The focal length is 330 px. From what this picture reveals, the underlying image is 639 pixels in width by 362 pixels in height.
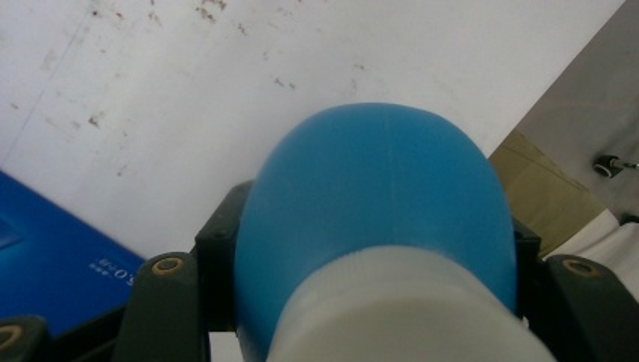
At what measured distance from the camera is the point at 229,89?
0.258 meters

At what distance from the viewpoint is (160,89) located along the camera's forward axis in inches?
9.87

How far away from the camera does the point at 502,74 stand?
25.4 centimetres

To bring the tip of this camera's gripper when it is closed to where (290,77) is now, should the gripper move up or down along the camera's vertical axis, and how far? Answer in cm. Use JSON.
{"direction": "up", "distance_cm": 9.0}

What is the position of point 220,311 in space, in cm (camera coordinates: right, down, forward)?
(-2.4, 3.2, 8.0)

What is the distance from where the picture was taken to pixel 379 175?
0.073 meters

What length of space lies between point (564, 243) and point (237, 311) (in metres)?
0.435

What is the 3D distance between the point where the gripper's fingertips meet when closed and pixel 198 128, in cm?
18.8

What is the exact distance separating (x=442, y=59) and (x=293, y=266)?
242mm

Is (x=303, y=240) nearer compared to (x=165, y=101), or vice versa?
(x=303, y=240)

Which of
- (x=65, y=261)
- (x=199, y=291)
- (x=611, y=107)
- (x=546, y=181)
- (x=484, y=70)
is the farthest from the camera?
(x=611, y=107)

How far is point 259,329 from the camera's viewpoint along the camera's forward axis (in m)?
0.070

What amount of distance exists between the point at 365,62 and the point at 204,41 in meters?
0.125

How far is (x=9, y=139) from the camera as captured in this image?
0.253m

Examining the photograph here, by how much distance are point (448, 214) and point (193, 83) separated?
0.236 metres

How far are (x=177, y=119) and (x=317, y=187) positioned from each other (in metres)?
0.219

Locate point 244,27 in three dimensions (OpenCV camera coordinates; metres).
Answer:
(-0.057, -0.118, 0.250)

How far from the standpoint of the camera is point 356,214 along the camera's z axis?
7.0 centimetres

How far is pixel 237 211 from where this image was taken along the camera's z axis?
0.297ft

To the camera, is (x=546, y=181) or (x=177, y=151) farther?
(x=546, y=181)

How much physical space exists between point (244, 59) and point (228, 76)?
18mm

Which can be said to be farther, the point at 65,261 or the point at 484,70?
the point at 484,70

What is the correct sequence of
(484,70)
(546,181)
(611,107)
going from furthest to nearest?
(611,107) > (546,181) > (484,70)

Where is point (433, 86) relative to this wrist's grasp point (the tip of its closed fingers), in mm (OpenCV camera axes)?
(81, -83, 147)

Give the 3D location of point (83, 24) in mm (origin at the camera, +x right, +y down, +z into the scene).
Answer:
(-174, -115, 239)

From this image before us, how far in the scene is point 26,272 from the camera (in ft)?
0.667

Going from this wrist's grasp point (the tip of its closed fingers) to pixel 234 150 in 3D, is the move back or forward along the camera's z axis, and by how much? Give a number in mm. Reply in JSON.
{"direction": "forward", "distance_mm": 152}
